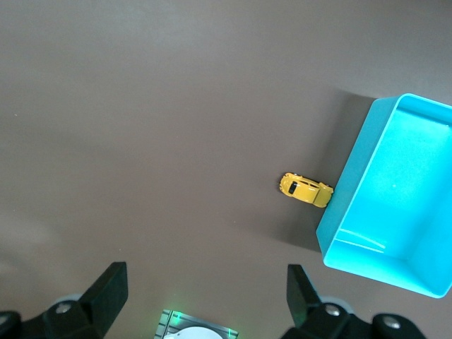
<question>How far forward until the jaws are level with the car? (Unit: metres) Tell me briefly.</question>
<answer>0.370 metres along the approach axis.</answer>
<question>Do I correct left or right to get aligned with the car? Tell me briefly.</question>
<answer>That's right.</answer>
